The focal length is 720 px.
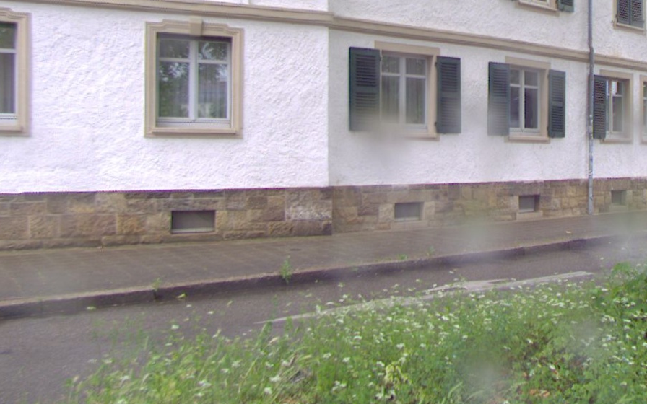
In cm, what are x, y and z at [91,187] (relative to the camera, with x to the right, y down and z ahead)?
(-356, -24, 1220)

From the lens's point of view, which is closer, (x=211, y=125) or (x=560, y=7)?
(x=211, y=125)

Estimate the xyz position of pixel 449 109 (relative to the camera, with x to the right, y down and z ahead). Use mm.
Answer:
(2552, -1815, 14361)

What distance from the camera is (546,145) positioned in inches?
628

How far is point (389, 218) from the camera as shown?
13831 mm

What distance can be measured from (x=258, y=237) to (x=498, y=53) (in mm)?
6438

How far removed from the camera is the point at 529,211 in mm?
15685

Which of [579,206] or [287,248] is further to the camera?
[579,206]

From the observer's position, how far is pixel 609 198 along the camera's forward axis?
675 inches

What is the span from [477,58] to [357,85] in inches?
118

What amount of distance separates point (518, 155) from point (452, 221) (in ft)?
7.93

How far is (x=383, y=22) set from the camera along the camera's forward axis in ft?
44.5

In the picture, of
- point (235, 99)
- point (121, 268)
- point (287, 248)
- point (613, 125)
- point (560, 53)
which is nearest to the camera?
point (121, 268)

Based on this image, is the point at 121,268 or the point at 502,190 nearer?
the point at 121,268

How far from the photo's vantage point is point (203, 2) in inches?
484

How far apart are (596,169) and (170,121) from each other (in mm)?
10261

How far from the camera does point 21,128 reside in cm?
1187

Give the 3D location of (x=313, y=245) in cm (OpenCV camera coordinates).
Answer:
(-11, 66, 1165)

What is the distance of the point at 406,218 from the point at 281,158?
9.34ft

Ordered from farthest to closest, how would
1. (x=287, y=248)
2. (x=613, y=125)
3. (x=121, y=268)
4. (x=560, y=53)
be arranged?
(x=613, y=125)
(x=560, y=53)
(x=287, y=248)
(x=121, y=268)

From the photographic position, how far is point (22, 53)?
1182 centimetres

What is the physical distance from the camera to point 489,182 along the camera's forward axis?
587 inches

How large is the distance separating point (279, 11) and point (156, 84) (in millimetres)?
2348
